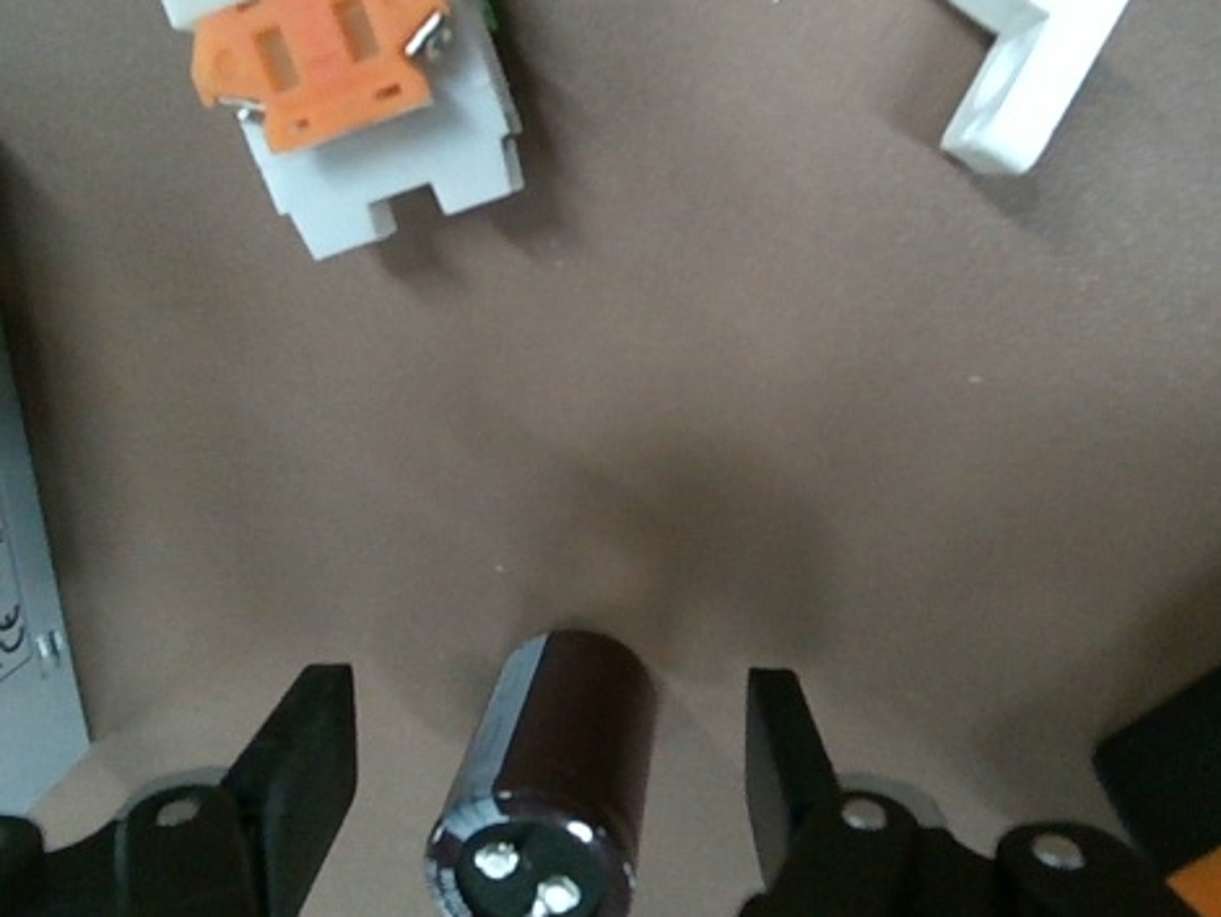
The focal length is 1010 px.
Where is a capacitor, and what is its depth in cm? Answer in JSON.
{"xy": [531, 858], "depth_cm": 13.6}
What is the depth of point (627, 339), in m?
0.163
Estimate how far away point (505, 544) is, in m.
0.175
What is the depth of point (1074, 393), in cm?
15.7
